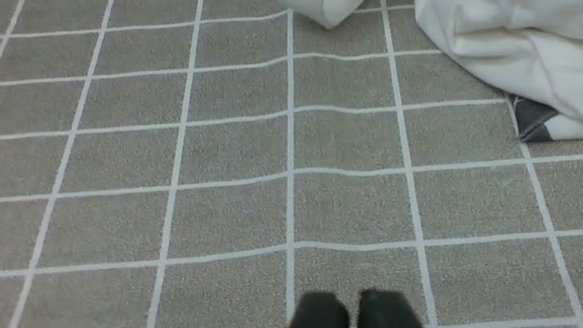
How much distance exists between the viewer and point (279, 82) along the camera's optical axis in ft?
1.264

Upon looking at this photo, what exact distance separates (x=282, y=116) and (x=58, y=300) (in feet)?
0.393

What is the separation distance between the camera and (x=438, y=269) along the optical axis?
0.301 m

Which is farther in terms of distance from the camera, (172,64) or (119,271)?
(172,64)

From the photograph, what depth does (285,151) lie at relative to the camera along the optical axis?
0.352m

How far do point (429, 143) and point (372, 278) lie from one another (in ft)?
0.241

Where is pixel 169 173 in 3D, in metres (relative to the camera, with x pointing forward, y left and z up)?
(0.348, 0.049, -0.004)

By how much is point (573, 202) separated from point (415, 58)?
0.353ft

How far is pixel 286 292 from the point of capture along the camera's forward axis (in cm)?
30.0

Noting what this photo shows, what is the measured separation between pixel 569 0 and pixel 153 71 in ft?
0.615

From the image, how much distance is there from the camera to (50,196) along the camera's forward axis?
1.130 feet

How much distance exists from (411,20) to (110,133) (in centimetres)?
15.2

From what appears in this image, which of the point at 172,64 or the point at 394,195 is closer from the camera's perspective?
the point at 394,195

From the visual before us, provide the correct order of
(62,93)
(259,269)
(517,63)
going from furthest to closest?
(62,93), (517,63), (259,269)

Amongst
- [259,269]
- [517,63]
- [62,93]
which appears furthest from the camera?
[62,93]

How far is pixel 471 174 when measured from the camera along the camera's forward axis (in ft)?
1.095

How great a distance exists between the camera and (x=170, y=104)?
381 mm

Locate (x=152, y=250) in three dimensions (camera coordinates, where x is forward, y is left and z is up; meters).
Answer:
(0.319, 0.051, -0.032)

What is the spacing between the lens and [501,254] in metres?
0.303

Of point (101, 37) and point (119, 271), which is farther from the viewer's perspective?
point (101, 37)

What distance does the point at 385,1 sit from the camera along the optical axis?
0.426 m

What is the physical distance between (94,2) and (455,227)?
23.4cm

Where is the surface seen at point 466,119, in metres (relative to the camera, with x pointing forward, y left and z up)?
(0.357, -0.073, 0.019)
